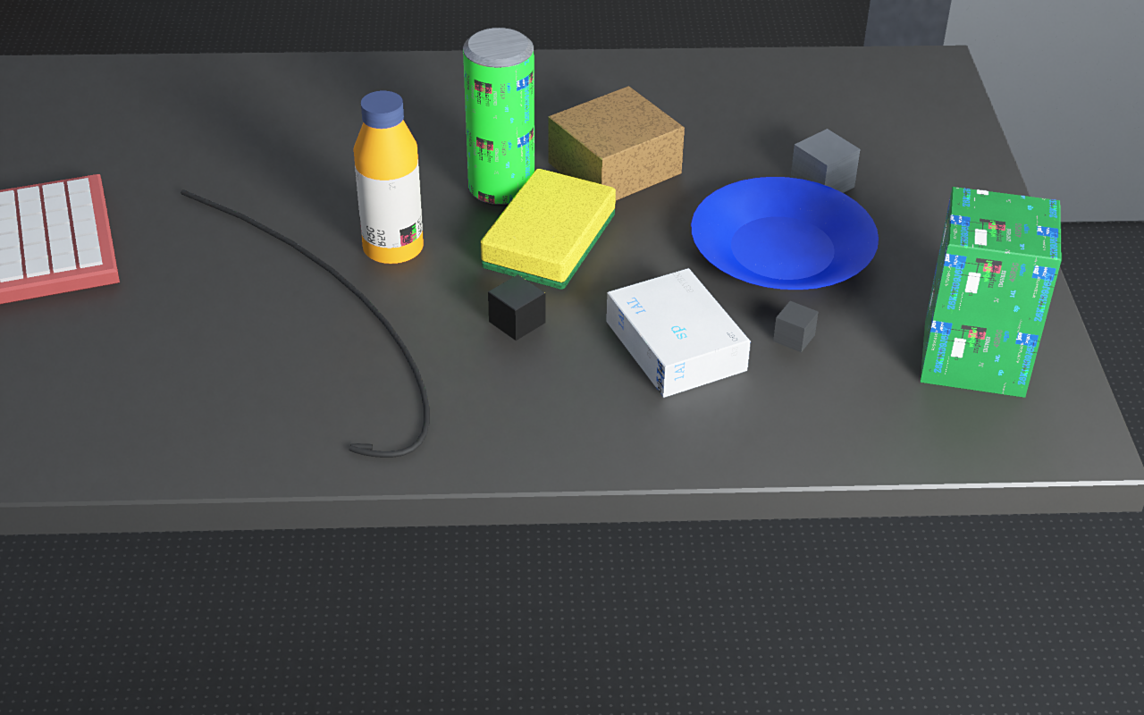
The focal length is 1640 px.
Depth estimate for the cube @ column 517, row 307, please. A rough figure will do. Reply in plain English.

The cube @ column 517, row 307 sits about 1.2 m away.

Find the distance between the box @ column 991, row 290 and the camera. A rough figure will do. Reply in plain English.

Approximately 1.1 m.

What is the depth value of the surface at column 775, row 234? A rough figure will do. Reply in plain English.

1.3 m or so.

